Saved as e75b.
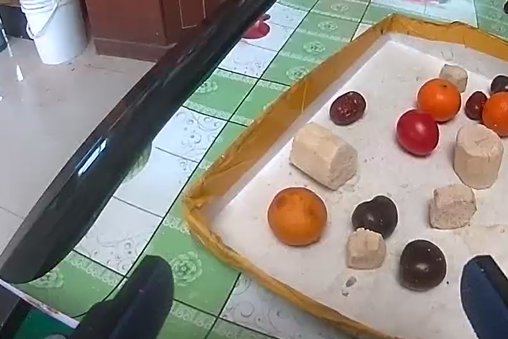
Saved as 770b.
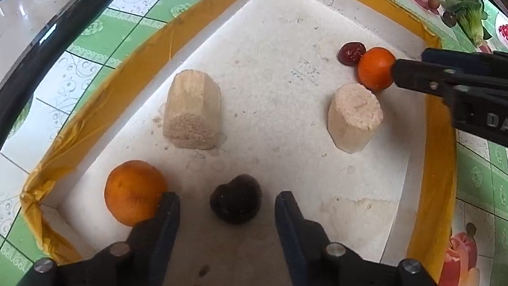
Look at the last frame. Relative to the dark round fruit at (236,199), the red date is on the right in the image.
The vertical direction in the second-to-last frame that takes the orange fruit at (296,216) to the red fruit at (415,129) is up.
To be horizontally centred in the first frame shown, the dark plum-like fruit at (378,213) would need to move left.
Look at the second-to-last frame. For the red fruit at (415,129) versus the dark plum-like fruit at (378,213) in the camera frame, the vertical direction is up.
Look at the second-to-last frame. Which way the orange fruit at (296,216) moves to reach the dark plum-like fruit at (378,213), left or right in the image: right.
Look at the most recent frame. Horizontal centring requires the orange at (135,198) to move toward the right.
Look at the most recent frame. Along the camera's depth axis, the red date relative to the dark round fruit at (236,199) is farther.
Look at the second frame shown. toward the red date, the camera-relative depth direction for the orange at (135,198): farther
